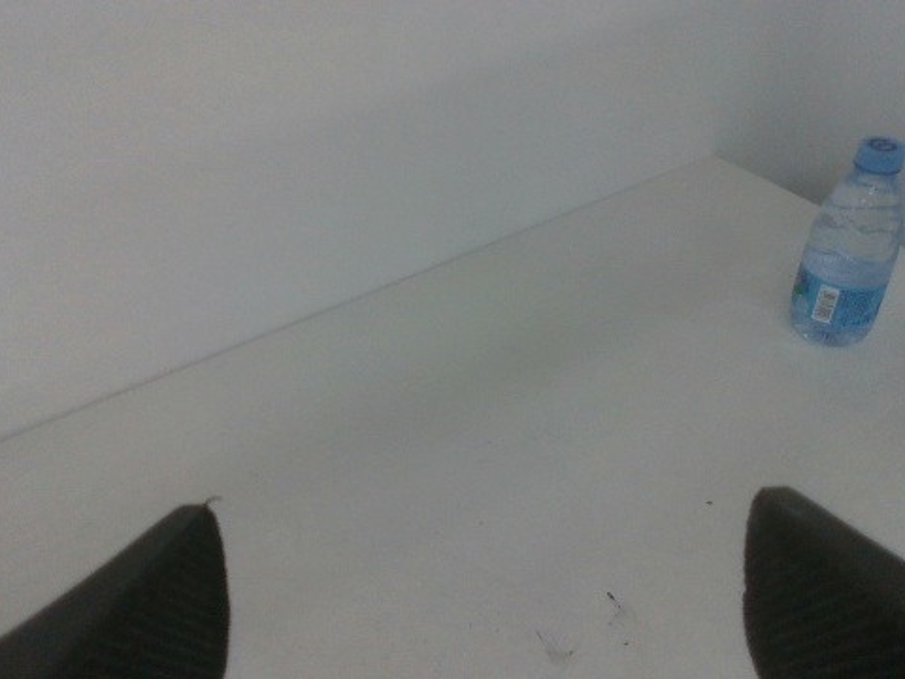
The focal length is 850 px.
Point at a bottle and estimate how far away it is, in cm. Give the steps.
Position in the image: (849, 253)
Edges: (820, 342), (888, 138)
Apparent span = sqrt((888 - 820)^2 + (342 - 138)^2) = 215 px
True span ≈ 16.4 cm
Distance = focal length * true span / apparent span = 850 * 16.4 / 215 = 64.8 cm
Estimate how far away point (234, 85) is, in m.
0.59
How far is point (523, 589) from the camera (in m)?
0.52
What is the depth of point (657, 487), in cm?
57.9
